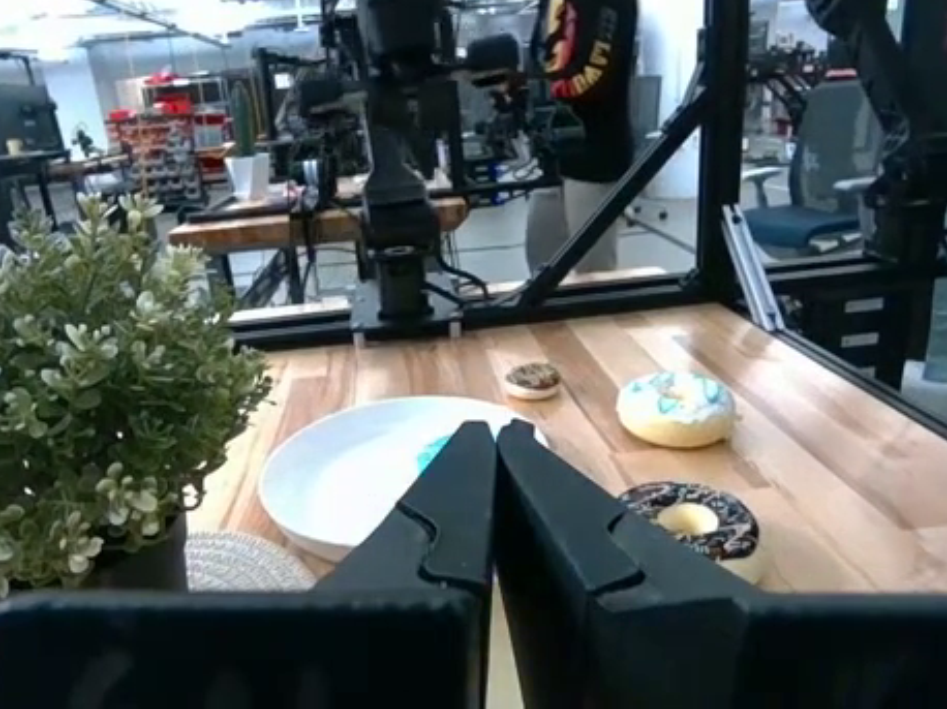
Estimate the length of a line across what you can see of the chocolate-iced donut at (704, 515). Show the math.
Actual span ~ 7.3 cm
Opposite edges: (645, 484), (762, 550)
Span in the image = sqrt((762 - 645)**2 + (550 - 484)**2) = 134 px
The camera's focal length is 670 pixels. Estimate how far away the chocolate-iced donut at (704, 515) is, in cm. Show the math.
Distance from the camera = focal length * actual span / span in the image = 670 * 7.3 / 134 = 36.5 cm
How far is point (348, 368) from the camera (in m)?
0.695
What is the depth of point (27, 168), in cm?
379.2
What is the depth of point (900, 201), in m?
0.797
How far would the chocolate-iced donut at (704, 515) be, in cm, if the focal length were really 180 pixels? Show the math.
Distance from the camera = focal length * actual span / span in the image = 180 * 7.3 / 134 = 9.8 cm
